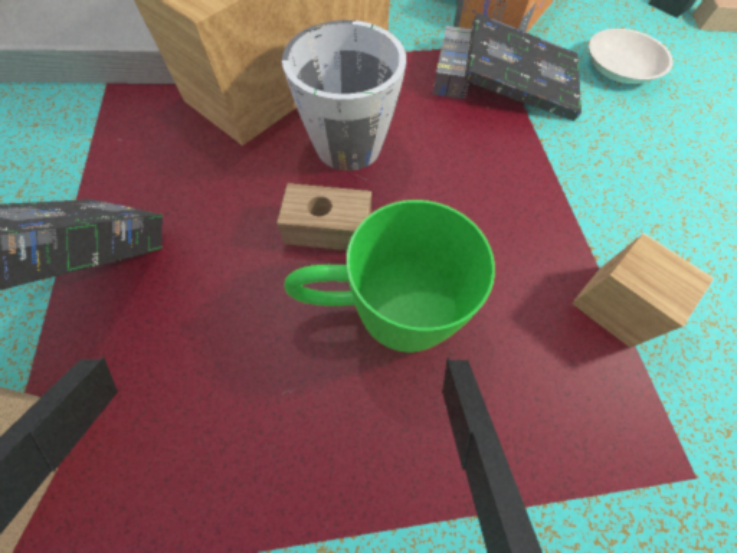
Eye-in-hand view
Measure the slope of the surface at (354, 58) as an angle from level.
81°
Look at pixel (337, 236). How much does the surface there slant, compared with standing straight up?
1°
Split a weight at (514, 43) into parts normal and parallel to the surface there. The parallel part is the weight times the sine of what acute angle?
13°
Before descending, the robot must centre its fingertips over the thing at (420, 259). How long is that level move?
10 cm
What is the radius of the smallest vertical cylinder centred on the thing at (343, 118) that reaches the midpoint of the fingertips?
24 cm
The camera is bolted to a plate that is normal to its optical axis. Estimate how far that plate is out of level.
26°
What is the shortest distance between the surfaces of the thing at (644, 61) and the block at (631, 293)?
22 cm
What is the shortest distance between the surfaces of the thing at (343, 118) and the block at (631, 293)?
19 cm
